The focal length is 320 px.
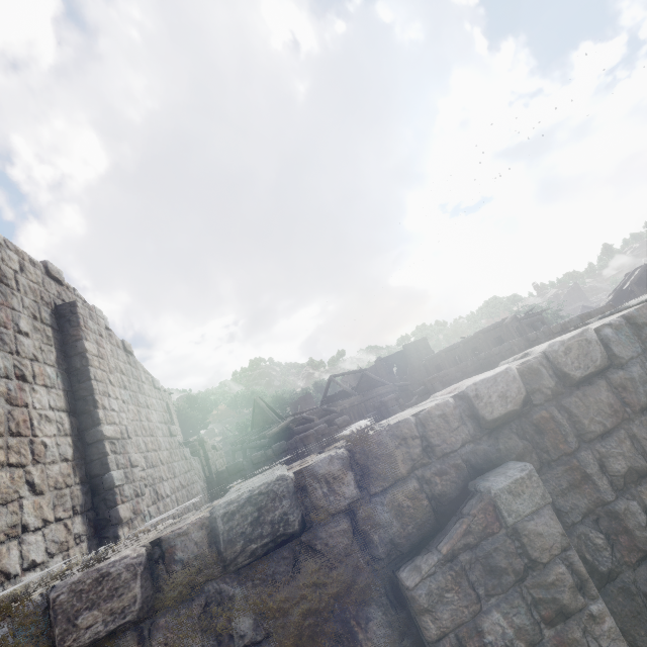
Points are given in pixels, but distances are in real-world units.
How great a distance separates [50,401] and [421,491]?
6.85m

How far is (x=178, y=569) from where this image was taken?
235 cm

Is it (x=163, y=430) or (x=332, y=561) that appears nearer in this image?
(x=332, y=561)

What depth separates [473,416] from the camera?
301 centimetres

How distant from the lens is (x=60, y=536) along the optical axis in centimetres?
523

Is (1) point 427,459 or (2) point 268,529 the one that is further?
(1) point 427,459

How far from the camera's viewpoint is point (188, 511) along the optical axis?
11234 millimetres

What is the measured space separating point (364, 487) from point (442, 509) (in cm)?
69

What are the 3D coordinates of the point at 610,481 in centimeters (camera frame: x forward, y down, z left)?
(296, 145, -262)

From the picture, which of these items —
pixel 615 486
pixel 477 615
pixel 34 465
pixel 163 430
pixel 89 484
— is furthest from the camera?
pixel 163 430

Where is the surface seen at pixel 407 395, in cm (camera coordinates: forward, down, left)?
(4312, 964, -1125)

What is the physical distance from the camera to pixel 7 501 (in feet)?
14.9

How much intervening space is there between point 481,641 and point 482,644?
0.02 m

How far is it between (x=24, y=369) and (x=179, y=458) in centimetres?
781

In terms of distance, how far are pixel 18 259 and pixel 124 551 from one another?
7168 millimetres

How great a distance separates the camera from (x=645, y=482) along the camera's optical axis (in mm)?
2994

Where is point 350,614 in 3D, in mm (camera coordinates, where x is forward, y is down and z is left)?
(2395, 2151, -198)

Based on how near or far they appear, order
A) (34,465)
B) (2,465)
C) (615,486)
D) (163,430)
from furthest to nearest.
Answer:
(163,430), (34,465), (2,465), (615,486)

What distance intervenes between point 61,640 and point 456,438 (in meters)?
3.17

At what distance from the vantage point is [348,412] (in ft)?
105

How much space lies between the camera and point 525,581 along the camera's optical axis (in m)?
2.32

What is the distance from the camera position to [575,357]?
3.25 meters
